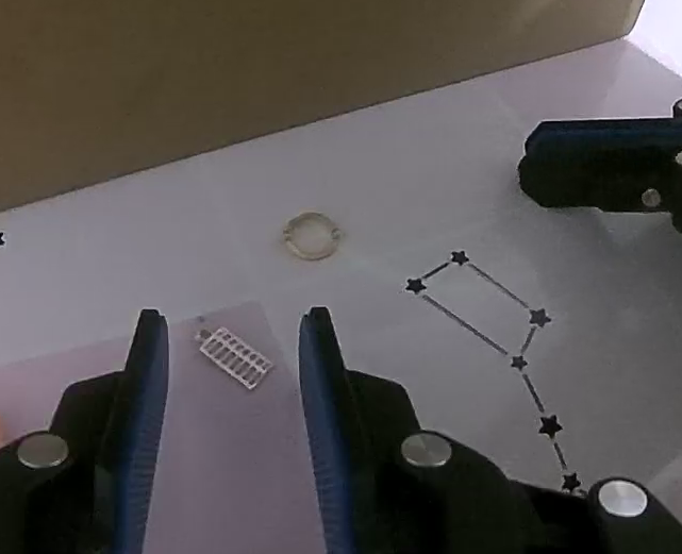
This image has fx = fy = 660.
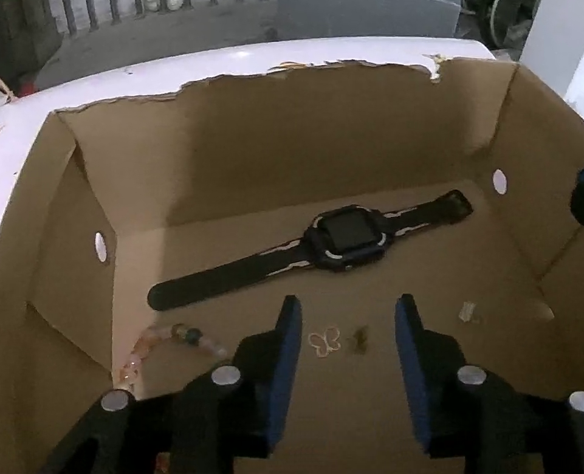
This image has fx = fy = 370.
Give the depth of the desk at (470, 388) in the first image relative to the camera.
Roughly 14.3 cm from the viewpoint.
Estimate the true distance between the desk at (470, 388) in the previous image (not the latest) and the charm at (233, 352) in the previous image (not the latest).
Roughly 5.3 cm.
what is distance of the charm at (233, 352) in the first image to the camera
Maybe 13.9 cm.
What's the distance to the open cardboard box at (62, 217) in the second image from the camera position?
Around 17.1 cm.
